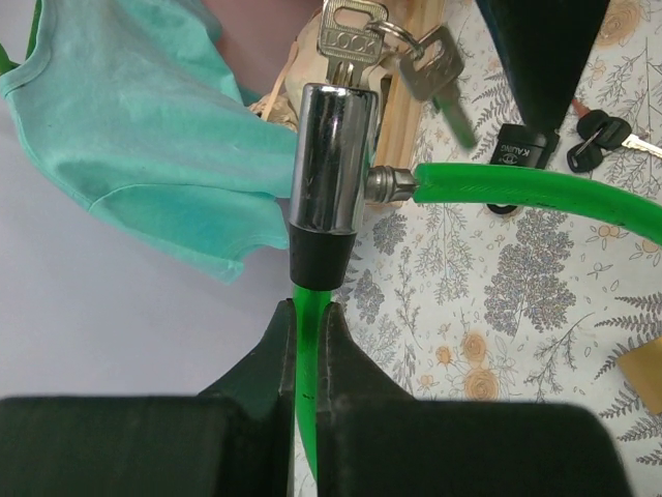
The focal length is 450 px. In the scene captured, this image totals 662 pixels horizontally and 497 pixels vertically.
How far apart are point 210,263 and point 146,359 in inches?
12.09

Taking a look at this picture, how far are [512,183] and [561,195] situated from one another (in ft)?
0.056

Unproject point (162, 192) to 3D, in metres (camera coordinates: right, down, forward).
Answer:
(-0.148, -0.049, 0.387)

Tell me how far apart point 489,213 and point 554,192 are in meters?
0.359

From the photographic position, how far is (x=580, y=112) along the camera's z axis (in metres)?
0.425

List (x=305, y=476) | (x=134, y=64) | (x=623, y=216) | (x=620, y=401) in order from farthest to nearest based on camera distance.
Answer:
1. (x=134, y=64)
2. (x=620, y=401)
3. (x=623, y=216)
4. (x=305, y=476)

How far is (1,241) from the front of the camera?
527 millimetres

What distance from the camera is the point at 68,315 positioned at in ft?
1.864

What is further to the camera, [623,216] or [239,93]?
[239,93]

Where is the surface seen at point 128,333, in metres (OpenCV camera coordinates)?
(-0.284, 0.120, 0.611)

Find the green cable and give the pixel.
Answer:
[580, 202]

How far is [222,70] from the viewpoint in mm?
639

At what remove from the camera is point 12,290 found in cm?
53.3

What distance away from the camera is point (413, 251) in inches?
21.89

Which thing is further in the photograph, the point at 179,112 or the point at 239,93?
the point at 239,93

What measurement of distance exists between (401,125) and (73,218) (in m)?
0.446

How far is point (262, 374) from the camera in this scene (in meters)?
0.085

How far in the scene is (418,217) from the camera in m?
0.561
